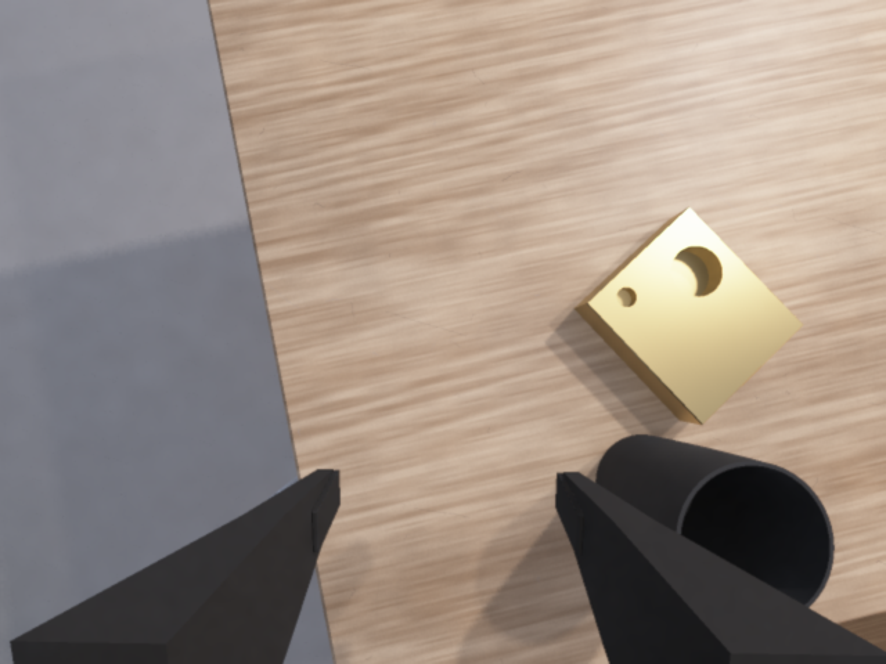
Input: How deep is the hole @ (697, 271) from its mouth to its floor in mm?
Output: around 11 mm
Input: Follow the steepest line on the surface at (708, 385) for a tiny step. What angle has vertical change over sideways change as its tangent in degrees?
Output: around 0°
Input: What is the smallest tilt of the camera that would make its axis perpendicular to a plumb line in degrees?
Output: around 85°
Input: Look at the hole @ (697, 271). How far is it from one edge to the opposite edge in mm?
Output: around 23 mm
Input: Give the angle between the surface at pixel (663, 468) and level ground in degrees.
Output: around 89°
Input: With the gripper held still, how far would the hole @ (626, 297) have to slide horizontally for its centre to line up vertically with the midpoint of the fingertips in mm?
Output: around 103 mm
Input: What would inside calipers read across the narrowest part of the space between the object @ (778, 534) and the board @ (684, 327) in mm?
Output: around 11 mm
